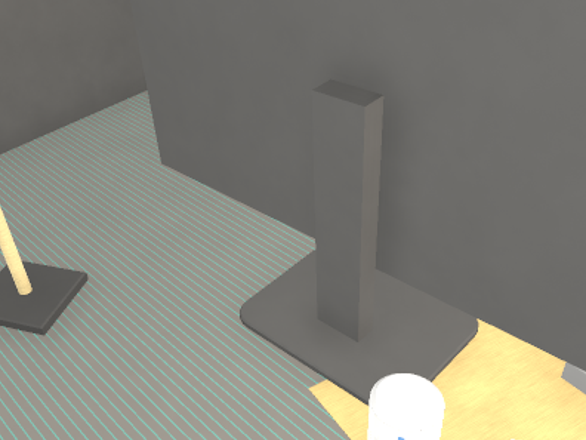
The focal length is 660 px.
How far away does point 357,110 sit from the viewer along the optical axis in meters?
0.548

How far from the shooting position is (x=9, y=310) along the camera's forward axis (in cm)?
75.2

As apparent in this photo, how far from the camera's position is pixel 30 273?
2.646 feet

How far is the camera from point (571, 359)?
55.7 centimetres

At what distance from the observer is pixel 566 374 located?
660 mm

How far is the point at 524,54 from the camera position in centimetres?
46.4

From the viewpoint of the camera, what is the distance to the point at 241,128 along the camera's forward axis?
0.703 meters
